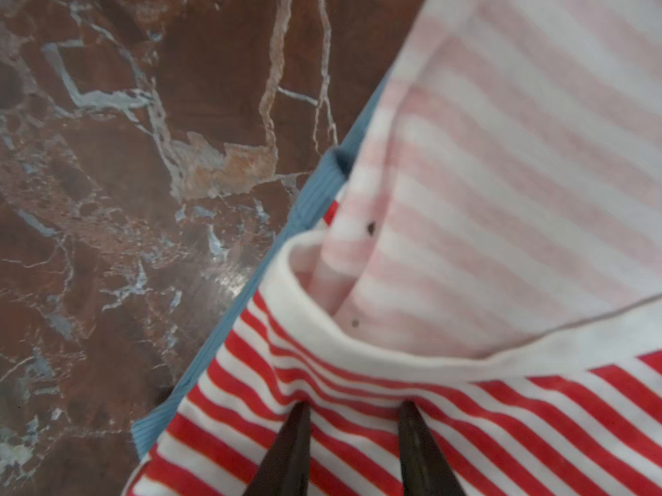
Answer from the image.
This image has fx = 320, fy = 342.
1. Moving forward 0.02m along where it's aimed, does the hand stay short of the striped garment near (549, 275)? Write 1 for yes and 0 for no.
0
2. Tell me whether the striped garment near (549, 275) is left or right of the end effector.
Right
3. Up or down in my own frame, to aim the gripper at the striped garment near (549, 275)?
Up
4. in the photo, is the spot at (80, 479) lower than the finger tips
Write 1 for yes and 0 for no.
1
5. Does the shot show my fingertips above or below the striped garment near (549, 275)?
Below
